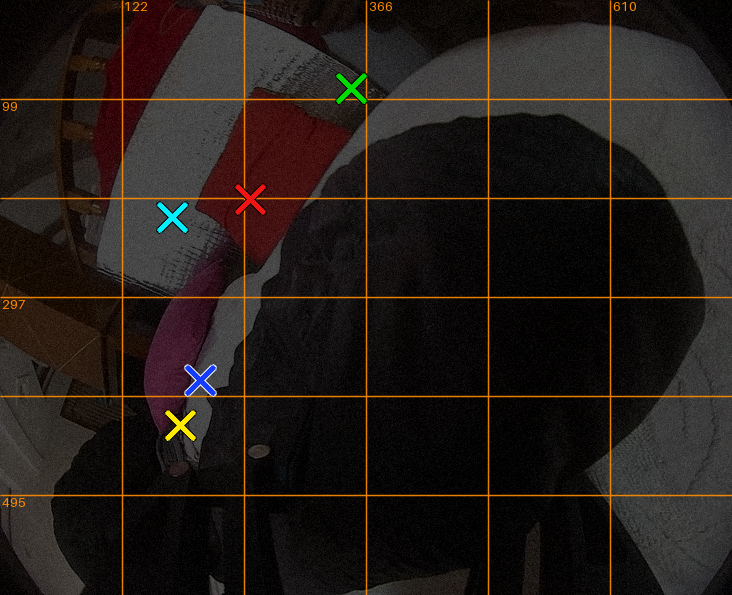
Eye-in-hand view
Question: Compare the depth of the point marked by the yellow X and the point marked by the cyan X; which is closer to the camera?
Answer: the point marked by the yellow X

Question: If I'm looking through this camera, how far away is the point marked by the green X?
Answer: 58.7 cm

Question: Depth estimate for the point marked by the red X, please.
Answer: 59.9 cm

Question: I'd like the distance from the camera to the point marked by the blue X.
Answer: 53.8 cm

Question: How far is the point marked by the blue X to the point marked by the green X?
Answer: 84.9 cm

